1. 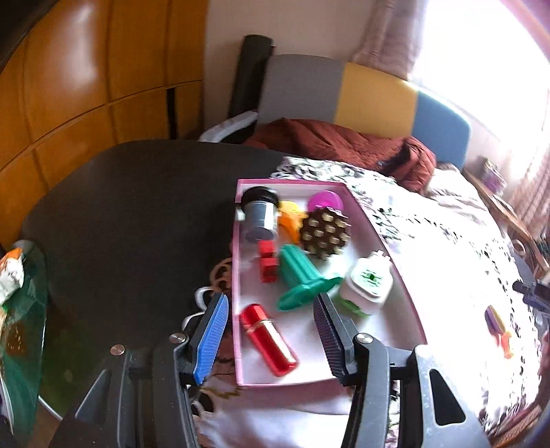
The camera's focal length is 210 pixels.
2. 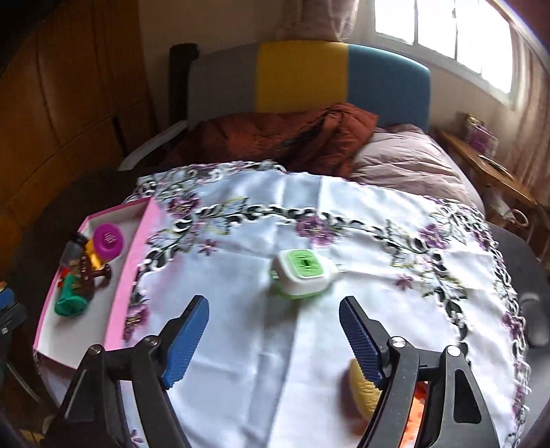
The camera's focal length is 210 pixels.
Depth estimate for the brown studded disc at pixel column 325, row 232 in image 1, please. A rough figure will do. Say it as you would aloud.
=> twenty-five centimetres
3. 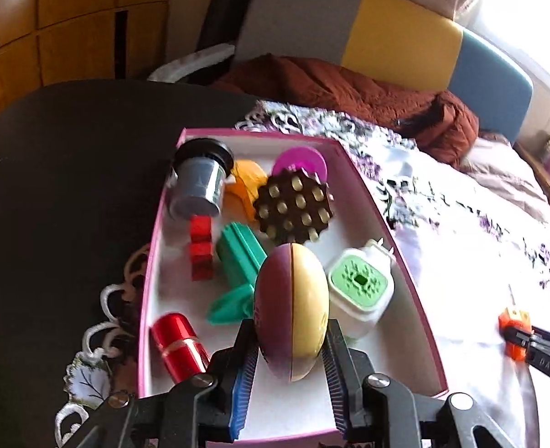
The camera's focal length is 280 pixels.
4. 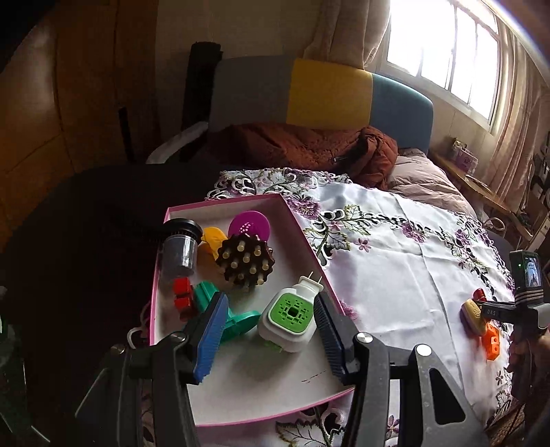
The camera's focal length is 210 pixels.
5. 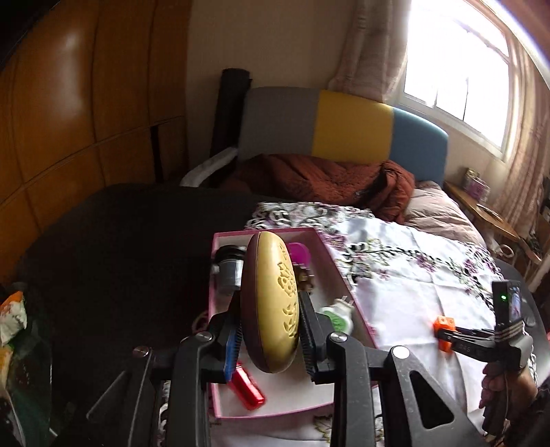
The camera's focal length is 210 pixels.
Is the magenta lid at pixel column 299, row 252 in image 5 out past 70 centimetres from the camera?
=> nope
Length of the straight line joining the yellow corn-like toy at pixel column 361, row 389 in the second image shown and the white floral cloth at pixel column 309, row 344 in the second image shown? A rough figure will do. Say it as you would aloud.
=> seven centimetres
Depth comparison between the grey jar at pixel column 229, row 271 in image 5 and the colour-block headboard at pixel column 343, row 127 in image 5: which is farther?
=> the colour-block headboard
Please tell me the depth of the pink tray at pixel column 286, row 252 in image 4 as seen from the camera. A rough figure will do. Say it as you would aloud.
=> twenty-nine centimetres
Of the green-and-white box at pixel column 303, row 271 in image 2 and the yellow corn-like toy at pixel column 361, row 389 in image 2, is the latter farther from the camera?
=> nope
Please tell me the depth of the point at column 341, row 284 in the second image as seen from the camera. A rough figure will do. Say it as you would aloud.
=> twenty-four centimetres
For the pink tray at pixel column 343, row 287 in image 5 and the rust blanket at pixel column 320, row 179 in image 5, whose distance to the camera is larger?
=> the rust blanket
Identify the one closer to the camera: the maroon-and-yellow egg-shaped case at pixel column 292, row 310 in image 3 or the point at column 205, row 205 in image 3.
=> the maroon-and-yellow egg-shaped case at pixel column 292, row 310 in image 3
